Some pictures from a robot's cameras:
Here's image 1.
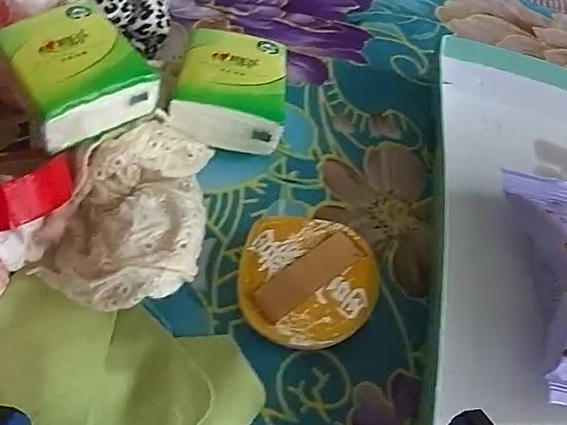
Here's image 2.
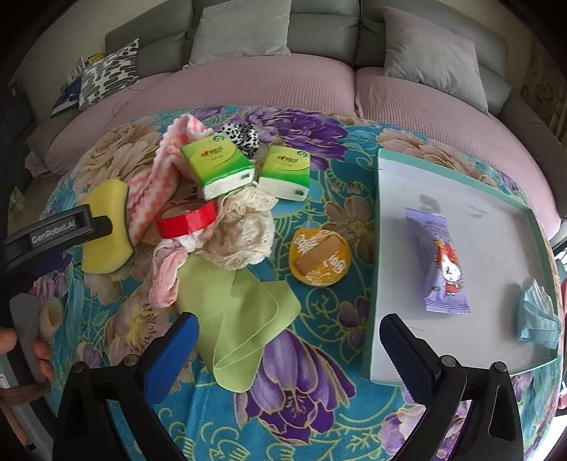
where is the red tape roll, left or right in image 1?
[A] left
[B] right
[A] left
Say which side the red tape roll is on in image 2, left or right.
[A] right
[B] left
[B] left
